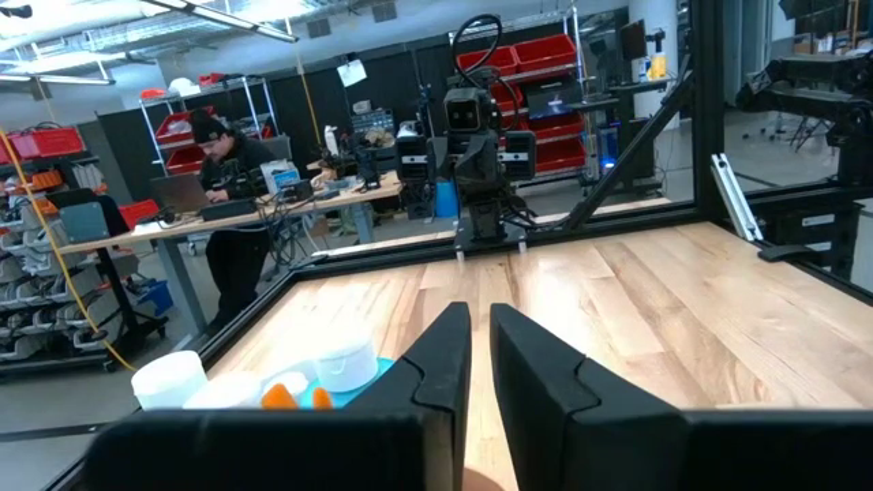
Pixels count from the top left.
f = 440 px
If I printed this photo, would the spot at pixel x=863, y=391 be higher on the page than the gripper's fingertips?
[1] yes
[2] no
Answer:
2
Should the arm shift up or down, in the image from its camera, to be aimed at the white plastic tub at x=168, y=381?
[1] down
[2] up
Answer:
1
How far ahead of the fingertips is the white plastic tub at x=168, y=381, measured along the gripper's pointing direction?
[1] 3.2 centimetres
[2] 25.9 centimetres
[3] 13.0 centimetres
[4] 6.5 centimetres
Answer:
4
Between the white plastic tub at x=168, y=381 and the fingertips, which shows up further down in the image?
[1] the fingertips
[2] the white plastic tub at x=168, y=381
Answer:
2
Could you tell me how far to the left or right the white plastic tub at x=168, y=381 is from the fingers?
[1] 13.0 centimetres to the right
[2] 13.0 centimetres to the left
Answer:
2
